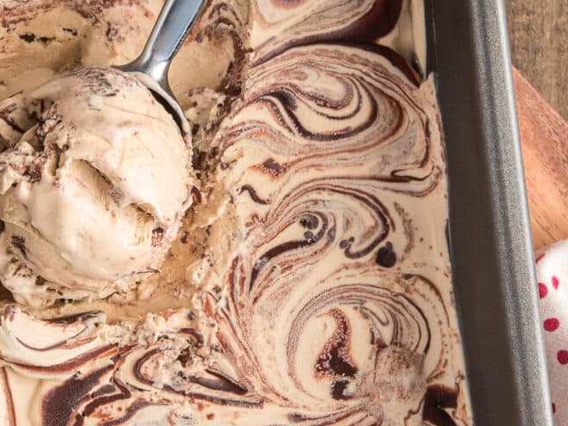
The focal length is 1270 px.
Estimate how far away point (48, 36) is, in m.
0.304
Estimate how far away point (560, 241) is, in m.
0.314
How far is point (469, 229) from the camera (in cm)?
29.5
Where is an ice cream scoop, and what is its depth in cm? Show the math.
Position in the image: (91, 184)
Edge pixels: (48, 279), (135, 81)
Apparent size = √((135 − 48)² + (279 − 81)²) = 216 px
True size ≈ 4.8 cm
Depth = focal length × true size / apparent size = 1270 × 4.8 / 216 = 28.2 cm
